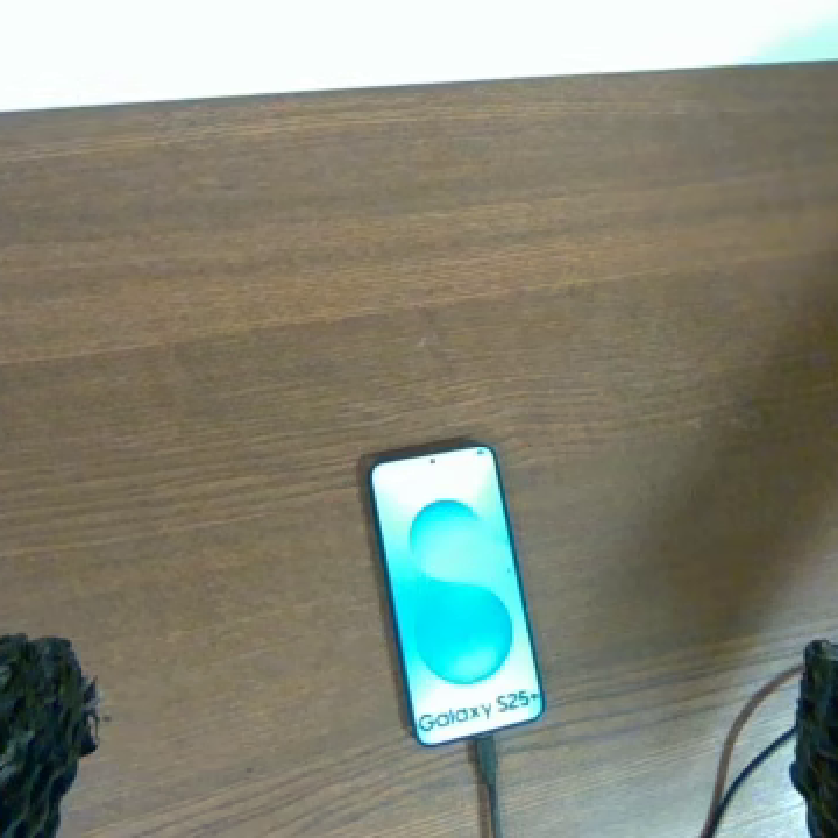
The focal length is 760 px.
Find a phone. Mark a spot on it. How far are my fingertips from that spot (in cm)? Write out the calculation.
Where the fingertips would meet: at (448, 689), depth: about 9.5 cm
Phone: at (466, 650), depth: about 42.0 cm
Ahead = object depth - fingertip depth = 42.0 - 9.5 = 32.5 cm
Right of the fingertips: about 0.7 cm
Down from the fingertips: about 9.3 cm
Straight-line distance = sqrt(ahead^2 + right^2 + down^2) = sqrt(32.5^2 + 0.7^2 + 9.3^2) = 33.8 cm
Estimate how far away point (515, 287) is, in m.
0.477
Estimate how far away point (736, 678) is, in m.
0.461
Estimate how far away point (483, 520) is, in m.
0.435
